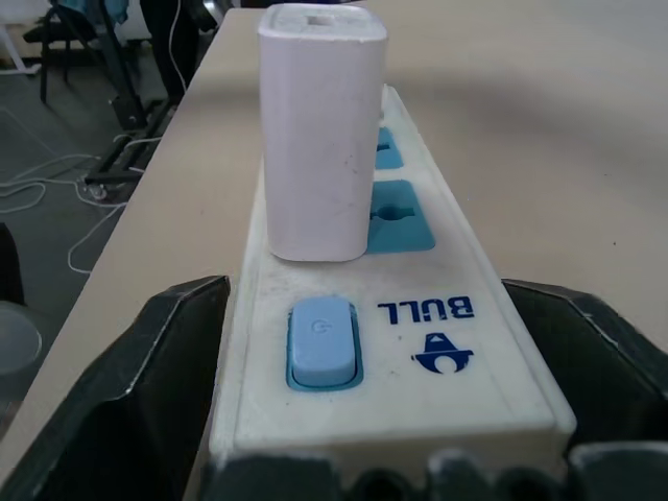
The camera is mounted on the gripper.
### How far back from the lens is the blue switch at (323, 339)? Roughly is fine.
7 centimeters

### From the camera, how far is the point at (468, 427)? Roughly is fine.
6 centimeters

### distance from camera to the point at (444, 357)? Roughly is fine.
7 centimeters

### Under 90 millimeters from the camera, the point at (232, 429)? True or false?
true

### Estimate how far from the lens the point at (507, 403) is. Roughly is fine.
6 centimeters

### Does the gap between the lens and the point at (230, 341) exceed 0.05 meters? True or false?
true

